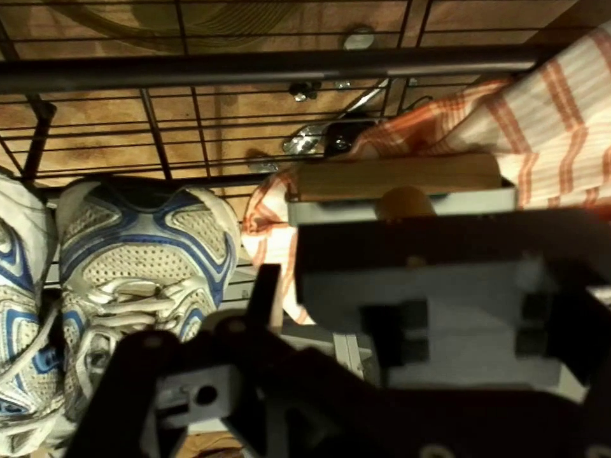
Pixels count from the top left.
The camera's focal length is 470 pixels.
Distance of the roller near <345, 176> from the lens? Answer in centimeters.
25.3 cm
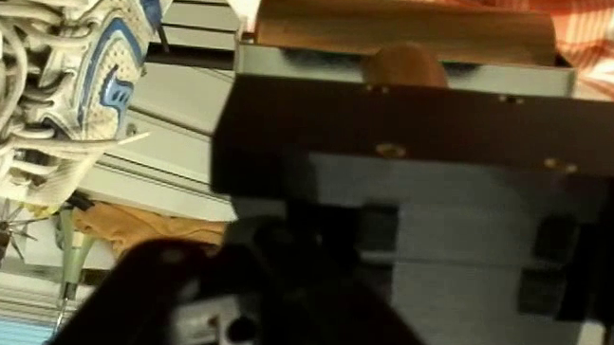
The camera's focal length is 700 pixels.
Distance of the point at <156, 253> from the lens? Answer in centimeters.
11.6 cm
